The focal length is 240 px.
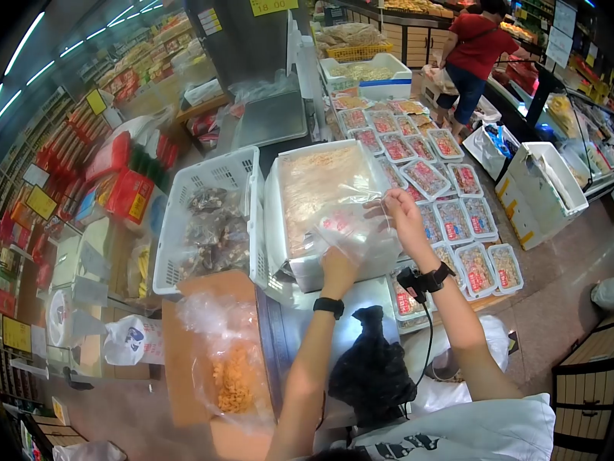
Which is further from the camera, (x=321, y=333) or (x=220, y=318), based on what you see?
(x=220, y=318)

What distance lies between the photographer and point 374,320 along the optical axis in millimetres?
553

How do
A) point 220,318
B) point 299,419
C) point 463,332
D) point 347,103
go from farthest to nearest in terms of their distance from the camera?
point 347,103, point 220,318, point 463,332, point 299,419

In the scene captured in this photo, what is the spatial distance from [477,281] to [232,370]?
0.788 metres

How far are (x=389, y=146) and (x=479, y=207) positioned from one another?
0.413m

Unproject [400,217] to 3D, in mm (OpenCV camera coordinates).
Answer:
(144, -21, 345)

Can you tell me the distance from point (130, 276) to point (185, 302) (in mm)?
1244

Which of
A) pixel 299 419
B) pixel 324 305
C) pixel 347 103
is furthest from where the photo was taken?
pixel 347 103

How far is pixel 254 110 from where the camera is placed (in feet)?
2.818

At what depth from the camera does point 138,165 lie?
5.219 feet

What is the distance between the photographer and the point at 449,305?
32.3 cm

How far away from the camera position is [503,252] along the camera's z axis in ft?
1.967

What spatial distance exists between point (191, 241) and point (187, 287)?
225 mm

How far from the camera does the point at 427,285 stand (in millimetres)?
352

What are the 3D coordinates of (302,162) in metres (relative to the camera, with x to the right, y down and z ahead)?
(-0.015, -0.224, 0.757)

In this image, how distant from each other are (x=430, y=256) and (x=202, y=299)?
468 millimetres

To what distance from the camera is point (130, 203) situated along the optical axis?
4.157 ft

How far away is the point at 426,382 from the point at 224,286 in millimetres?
639

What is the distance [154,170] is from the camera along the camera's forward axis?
1788 millimetres

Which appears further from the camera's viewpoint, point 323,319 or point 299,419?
point 323,319

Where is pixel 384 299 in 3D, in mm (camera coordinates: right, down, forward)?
(219, 194, 624)

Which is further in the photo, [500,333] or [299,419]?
[500,333]

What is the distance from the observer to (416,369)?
54.6 cm
